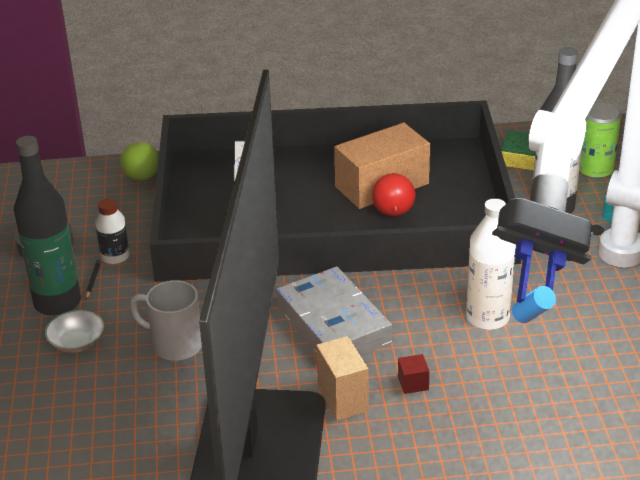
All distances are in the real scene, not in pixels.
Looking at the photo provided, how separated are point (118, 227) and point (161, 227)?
2.89 inches

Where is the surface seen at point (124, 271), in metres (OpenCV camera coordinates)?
(-0.322, 0.052, 2.103)

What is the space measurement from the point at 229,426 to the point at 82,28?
10.168ft

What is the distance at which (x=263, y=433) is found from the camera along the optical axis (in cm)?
178.2

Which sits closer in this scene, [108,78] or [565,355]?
[565,355]

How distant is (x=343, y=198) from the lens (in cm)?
225.0

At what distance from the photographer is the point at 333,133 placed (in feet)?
7.81

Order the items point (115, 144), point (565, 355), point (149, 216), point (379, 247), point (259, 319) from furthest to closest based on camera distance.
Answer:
point (115, 144) → point (149, 216) → point (379, 247) → point (565, 355) → point (259, 319)

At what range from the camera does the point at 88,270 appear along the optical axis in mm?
2107

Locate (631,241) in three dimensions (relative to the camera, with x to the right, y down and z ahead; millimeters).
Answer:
(503, 2, 2060)

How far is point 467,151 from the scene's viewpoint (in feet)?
7.75

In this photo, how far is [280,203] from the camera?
2.24 meters

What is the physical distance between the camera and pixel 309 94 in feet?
12.92

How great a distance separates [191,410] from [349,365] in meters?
0.24

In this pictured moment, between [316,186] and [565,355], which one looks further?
[316,186]

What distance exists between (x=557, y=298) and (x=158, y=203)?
672mm

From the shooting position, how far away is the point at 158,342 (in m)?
1.91
